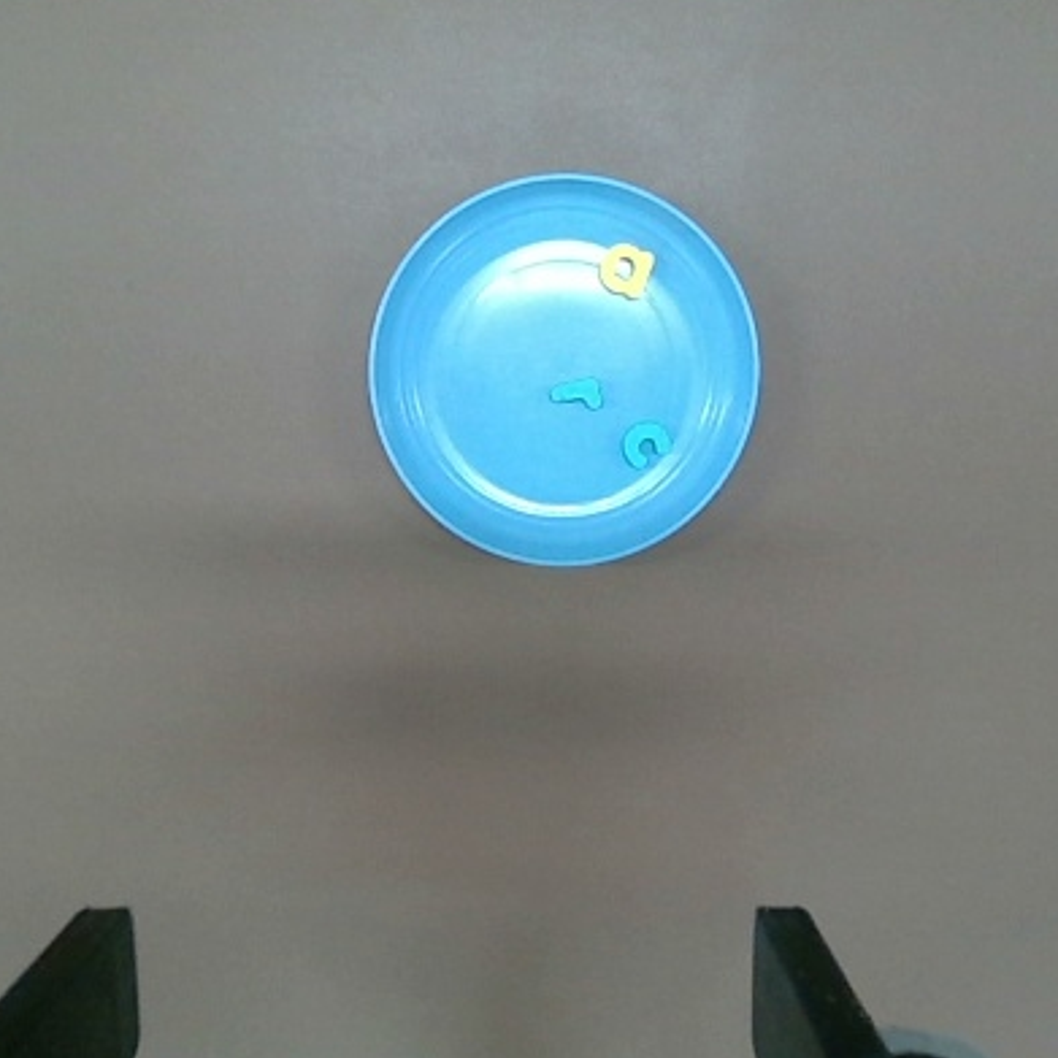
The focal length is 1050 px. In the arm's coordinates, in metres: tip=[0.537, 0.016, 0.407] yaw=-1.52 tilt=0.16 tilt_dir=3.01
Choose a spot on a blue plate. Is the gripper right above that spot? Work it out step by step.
Blue plate: pixel (564, 361)
Where the gripper would land: (515, 468)
Offset right in the image ≈ 0.027 m
Offset up in the image ≈ 0.056 m
Image right, in the arm's axes = (cos(yaw), sin(yaw)) = (cos(-1.52), sin(-1.52)) = (0.051, -0.999)
Image up, in the arm's axes = (-sin(yaw), cos(yaw)) = (0.999, 0.051)
Move = offset right × image right + offset up × image up = 0.027 × (0.051, -0.999) + 0.056 × (0.999, 0.051) = (0.057, -0.024) m
New position = tip + move = (0.537, 0.016) + (0.057, -0.024) = (0.594, -0.008) m
Length of the move = √(0.057² + (-0.024)²) = 0.062 m
Lined up (within 0.02 m)? 0.062 ≥ 0.02, so no
